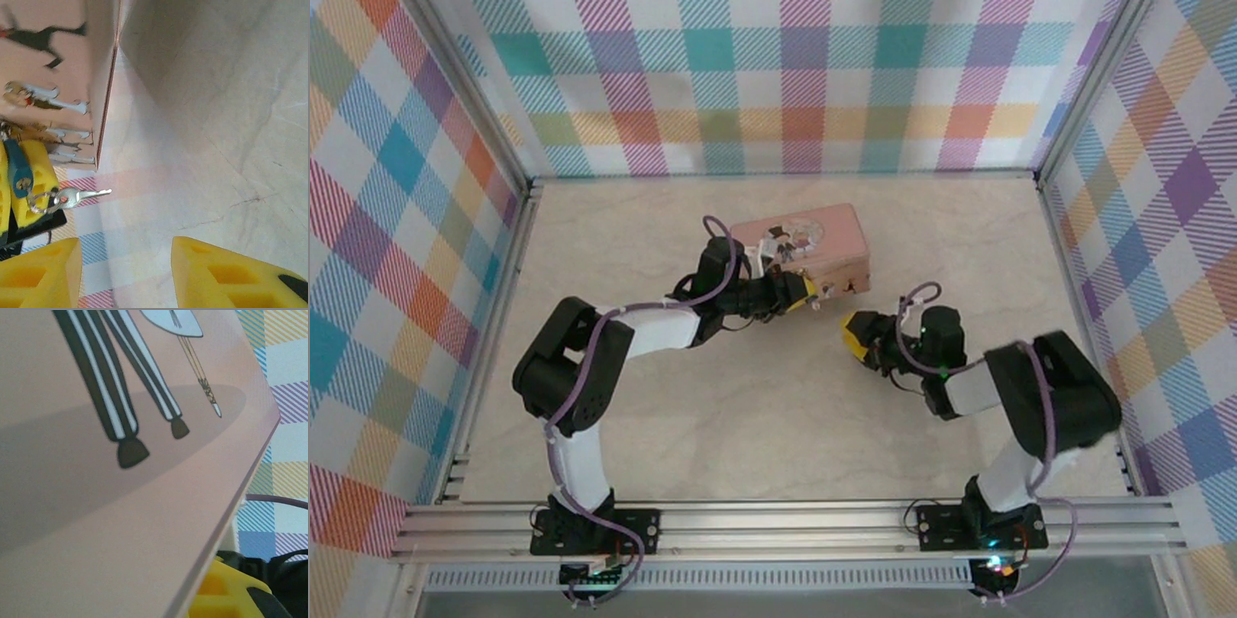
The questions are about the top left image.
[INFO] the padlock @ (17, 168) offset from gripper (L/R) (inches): left: 2.2
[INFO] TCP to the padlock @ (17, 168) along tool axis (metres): 0.045
